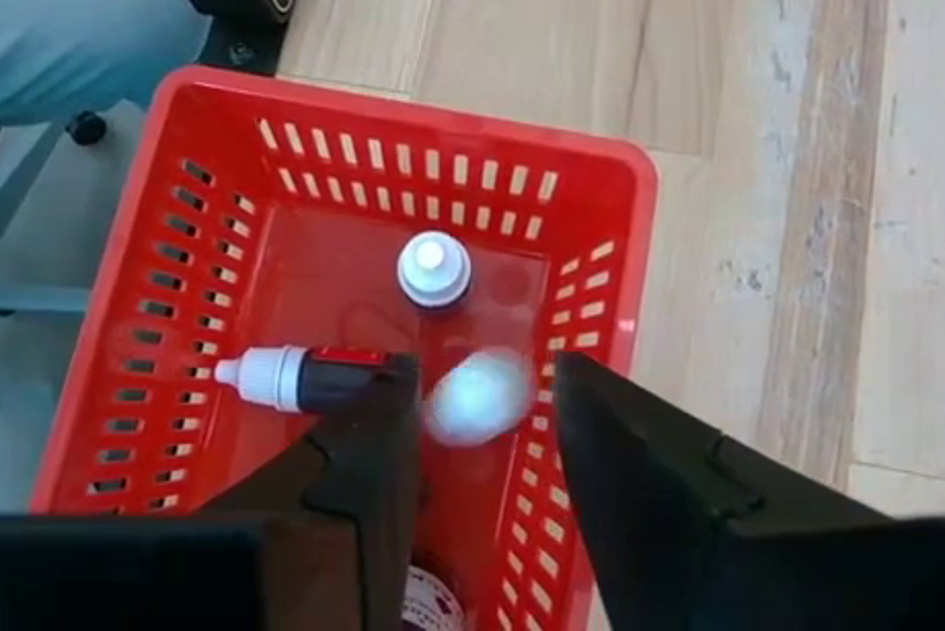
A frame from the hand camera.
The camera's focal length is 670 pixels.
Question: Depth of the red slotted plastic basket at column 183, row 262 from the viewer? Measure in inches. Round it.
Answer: Roughly 7 in.

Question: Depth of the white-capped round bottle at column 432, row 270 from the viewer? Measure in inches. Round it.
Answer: Roughly 6 in.

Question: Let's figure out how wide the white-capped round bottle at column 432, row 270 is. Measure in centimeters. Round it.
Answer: That'd be about 2 cm.

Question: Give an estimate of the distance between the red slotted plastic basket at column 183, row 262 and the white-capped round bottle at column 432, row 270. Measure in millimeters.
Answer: It's about 64 mm.

